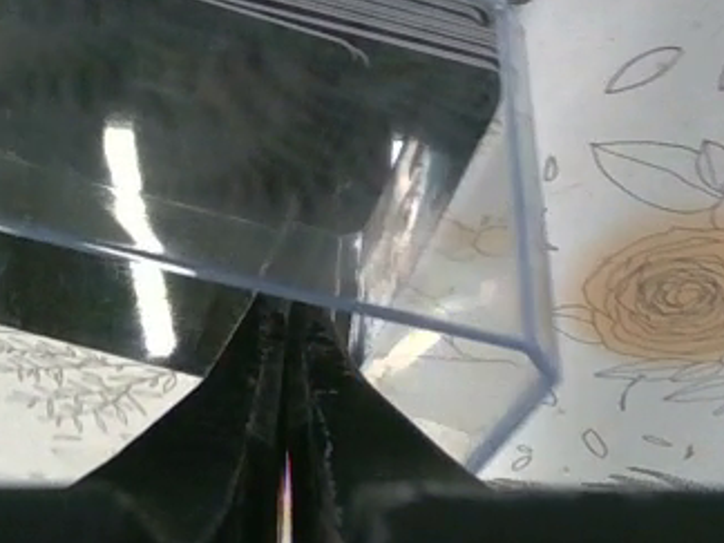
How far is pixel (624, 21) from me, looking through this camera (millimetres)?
141 mm

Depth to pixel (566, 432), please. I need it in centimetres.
23.1 cm

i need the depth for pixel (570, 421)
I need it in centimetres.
22.6 cm

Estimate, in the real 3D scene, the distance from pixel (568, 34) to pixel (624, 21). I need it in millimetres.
8 mm

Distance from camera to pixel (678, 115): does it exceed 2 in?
yes

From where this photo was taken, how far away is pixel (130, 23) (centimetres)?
12.8 cm

